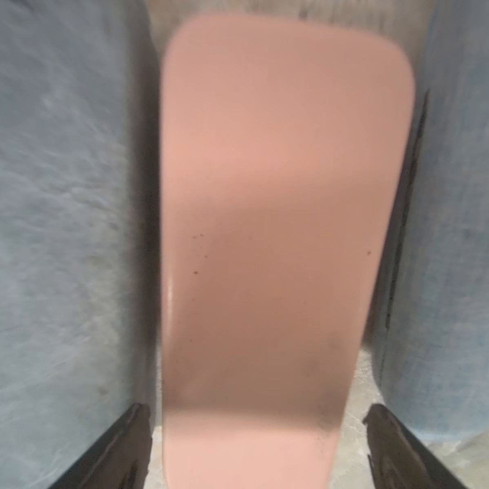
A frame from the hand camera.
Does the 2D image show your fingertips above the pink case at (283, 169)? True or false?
False.
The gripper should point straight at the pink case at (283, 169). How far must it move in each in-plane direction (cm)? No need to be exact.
Right by 1 centimeter, up by 7 centimeters.
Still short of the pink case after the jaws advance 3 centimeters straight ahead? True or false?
False.
